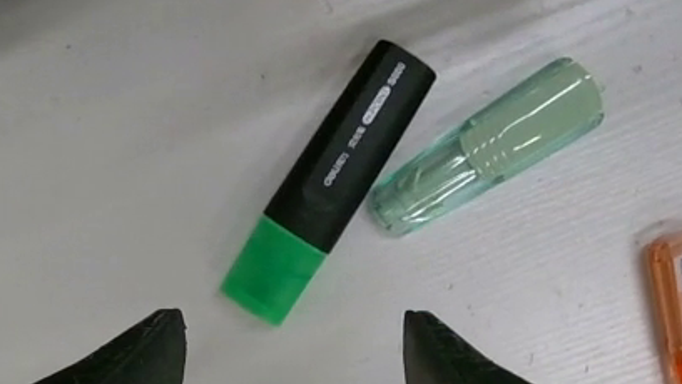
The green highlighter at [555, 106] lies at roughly 8.5 in from the camera.
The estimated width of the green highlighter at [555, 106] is 0.9 in.
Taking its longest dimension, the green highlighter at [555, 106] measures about 3.4 in.
